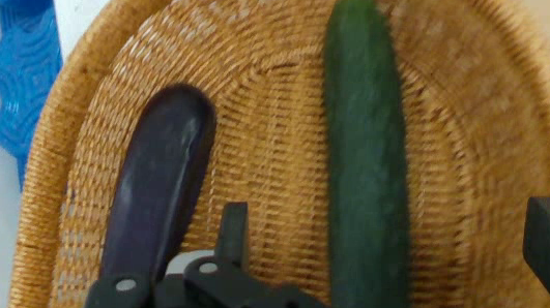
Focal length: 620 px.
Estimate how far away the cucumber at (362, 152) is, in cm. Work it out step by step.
True size ≈ 3.5 cm
Edges: (329, 153), (405, 151)
Size in pixels = sqrt((405 - 329)^2 + (153 - 151)^2) = 76 px
Depth = focal length * true size / size in pixels = 620 * 3.5 / 76 = 28.6 cm
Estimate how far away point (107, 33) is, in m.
0.32
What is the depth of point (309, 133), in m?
0.34
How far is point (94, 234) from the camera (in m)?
0.34
